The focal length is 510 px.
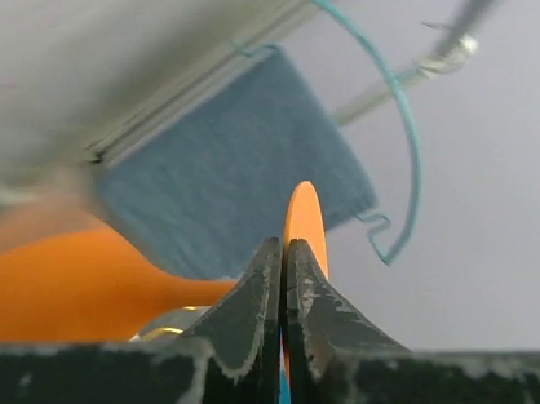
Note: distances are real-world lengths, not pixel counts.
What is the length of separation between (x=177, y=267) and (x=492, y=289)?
537mm

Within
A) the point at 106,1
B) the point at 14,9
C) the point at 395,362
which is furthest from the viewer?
the point at 106,1

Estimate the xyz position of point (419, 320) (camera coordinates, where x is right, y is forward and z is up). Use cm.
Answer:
(25.3, 85.1, -20.1)

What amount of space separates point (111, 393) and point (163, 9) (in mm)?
525

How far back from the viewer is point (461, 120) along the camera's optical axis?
2.593 feet

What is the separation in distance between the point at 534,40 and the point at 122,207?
0.656 metres

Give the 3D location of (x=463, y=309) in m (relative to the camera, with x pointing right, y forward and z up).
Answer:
(0.322, 0.831, -0.178)

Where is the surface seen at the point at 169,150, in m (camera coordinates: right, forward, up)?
(-0.097, 0.494, 0.051)

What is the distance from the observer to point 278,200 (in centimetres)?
54.2

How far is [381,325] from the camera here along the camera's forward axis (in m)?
0.869

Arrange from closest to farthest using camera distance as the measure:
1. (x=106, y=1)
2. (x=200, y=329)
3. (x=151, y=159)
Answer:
(x=200, y=329)
(x=106, y=1)
(x=151, y=159)

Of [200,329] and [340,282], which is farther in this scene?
[340,282]

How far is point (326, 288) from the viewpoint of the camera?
0.336 feet

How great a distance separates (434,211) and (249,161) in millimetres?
425

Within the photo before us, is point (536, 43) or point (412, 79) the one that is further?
point (536, 43)

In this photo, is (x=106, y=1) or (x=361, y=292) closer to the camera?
(x=106, y=1)

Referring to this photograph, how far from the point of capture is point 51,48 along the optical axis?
45.4 cm

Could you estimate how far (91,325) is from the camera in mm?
172

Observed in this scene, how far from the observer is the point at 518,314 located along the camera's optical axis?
81.0 cm

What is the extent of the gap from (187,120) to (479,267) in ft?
1.862

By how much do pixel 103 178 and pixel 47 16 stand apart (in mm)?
154

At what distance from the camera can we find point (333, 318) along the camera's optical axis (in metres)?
0.087

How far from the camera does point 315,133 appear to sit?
513 mm
